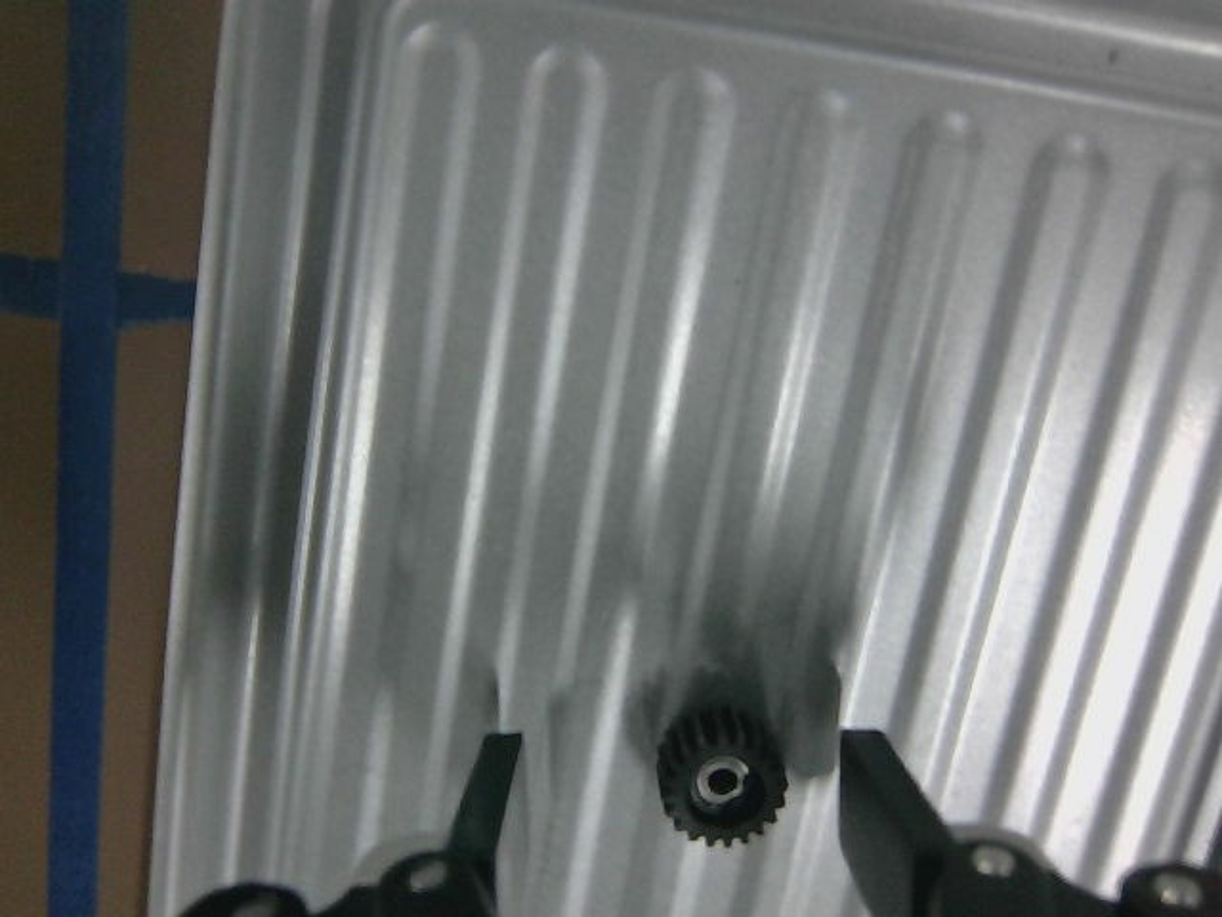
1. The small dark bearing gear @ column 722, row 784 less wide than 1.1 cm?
no
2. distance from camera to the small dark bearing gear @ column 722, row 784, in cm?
Maybe 15.2 cm.
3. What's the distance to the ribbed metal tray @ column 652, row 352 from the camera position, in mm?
It's 148 mm away.
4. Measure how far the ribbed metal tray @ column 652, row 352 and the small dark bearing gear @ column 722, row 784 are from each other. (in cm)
I get 7.5 cm.
